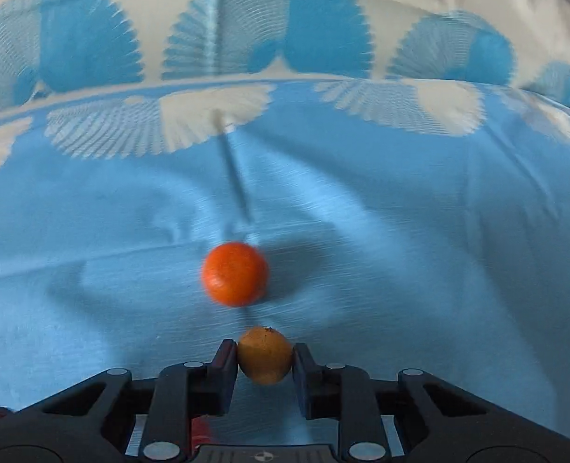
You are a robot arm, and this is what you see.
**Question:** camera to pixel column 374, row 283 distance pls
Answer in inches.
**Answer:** 7.9 in

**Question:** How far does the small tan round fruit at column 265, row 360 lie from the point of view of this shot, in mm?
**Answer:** 122 mm

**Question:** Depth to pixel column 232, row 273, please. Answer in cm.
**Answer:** 17.8 cm

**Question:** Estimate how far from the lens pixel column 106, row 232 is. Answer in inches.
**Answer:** 8.6 in

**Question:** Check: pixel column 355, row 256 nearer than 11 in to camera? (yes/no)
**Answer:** yes

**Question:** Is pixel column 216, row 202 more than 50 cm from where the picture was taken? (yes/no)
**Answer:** no

